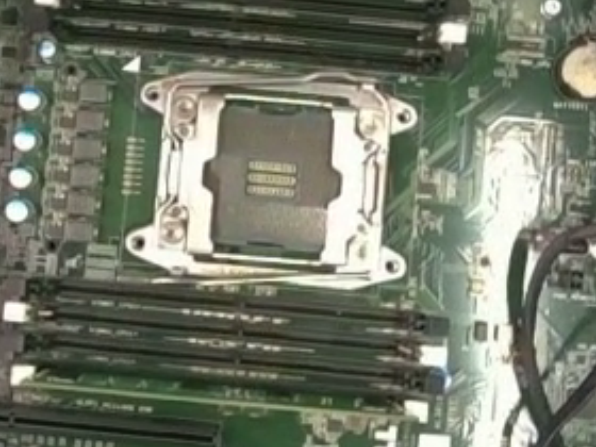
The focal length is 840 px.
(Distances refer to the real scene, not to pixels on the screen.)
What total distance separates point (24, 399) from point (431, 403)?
15.1 cm

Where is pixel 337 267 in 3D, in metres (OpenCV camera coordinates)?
(0.014, 0.016, 0.314)

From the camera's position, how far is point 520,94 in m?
0.323

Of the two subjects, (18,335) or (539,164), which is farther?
(539,164)

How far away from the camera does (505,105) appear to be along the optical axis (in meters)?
0.322

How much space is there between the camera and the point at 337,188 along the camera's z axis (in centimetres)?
31.4

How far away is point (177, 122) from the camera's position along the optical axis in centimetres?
31.0

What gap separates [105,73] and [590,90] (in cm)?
18.3

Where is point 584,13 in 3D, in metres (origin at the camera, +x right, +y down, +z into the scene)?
(0.109, -0.080, 0.325)

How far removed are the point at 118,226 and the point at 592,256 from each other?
17.7 cm

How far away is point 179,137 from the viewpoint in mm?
310

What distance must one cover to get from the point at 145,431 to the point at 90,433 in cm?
2.1

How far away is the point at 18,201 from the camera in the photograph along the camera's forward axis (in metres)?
0.308

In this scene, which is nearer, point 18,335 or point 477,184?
point 18,335

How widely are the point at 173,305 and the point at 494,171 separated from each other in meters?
0.131

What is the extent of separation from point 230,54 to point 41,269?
10.8cm

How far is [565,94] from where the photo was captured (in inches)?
12.73

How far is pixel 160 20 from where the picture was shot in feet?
1.021

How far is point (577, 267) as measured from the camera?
32.1cm

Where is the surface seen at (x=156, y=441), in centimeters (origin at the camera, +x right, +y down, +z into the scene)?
(-5.3, 8.1, 31.2)
